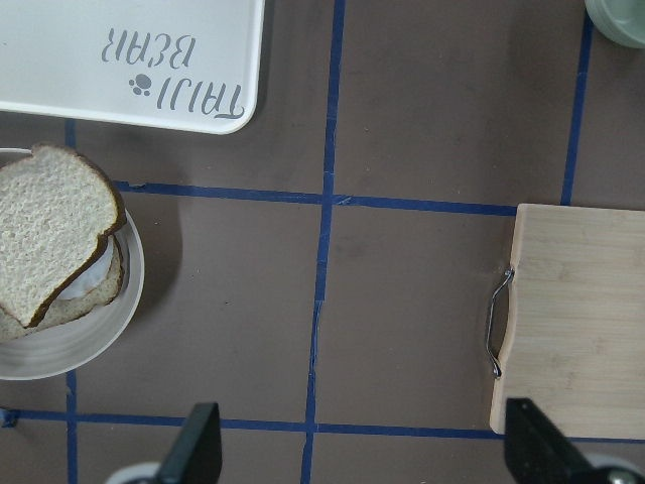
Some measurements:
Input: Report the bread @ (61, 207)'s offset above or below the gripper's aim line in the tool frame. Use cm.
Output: up: 6.2 cm
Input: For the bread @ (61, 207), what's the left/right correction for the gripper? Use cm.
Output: left: 21.6 cm
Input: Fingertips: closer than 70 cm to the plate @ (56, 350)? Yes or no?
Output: yes
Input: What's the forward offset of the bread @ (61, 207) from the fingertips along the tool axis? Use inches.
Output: 8.2 in
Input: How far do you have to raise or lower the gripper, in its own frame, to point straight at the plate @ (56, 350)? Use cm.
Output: down: 7.9 cm
